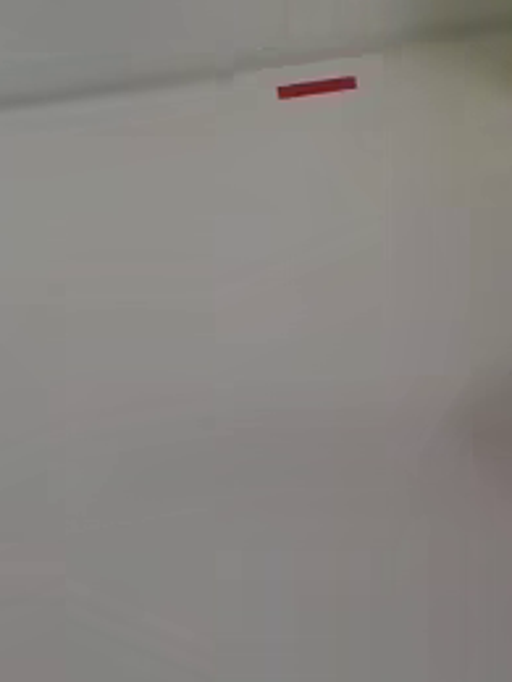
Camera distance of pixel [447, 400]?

360 mm.

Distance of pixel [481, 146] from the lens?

511 mm.

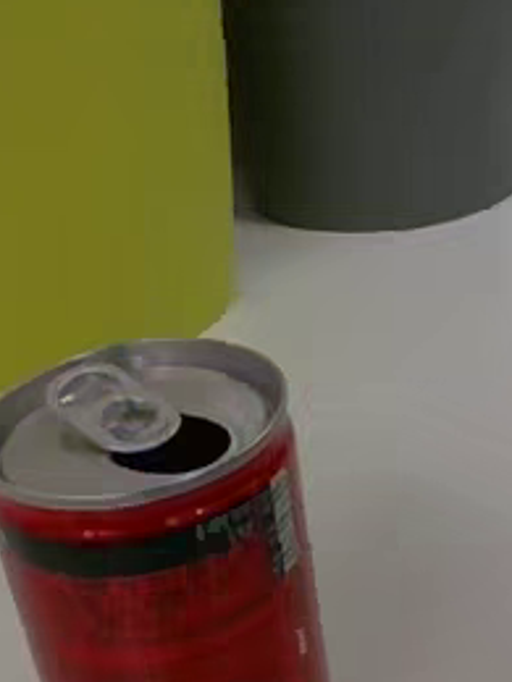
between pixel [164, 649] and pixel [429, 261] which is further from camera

Pixel [429, 261].

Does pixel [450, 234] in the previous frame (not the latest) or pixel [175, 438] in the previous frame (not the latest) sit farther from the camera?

Pixel [450, 234] in the previous frame (not the latest).

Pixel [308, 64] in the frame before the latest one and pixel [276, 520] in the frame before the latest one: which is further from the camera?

Pixel [308, 64] in the frame before the latest one.

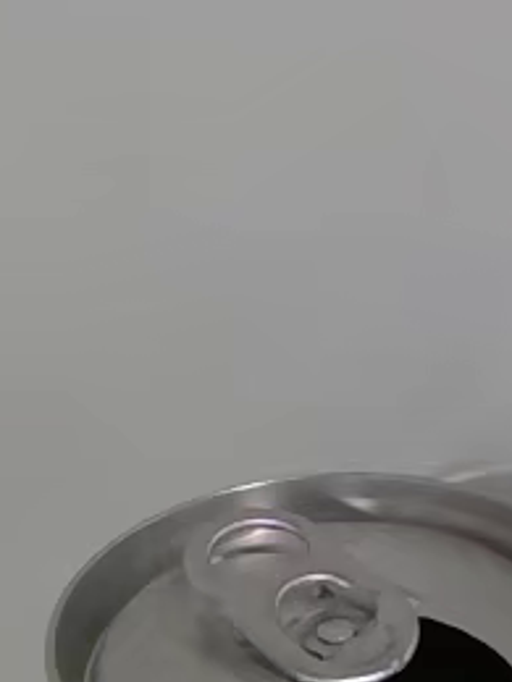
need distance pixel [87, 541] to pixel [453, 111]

245 mm.

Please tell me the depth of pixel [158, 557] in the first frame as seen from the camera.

322 mm.

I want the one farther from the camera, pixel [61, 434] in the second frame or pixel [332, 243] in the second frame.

Pixel [332, 243] in the second frame.

